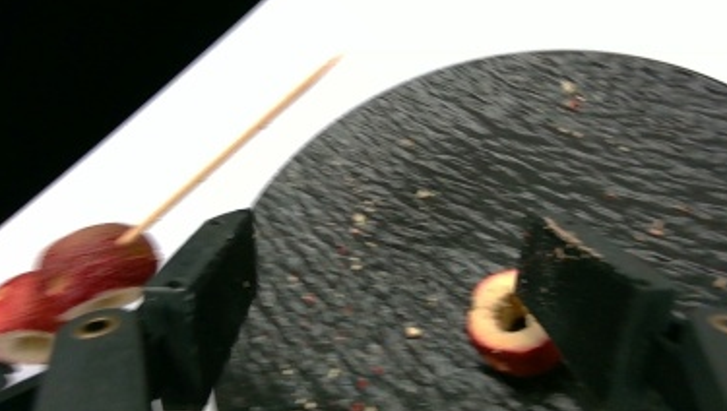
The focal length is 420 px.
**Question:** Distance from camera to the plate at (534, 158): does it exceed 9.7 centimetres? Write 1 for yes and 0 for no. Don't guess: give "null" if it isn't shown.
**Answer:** 1

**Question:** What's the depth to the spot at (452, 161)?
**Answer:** 18.9 centimetres

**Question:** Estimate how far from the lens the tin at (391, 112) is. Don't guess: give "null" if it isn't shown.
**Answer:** null

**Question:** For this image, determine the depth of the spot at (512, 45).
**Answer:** 24.6 centimetres

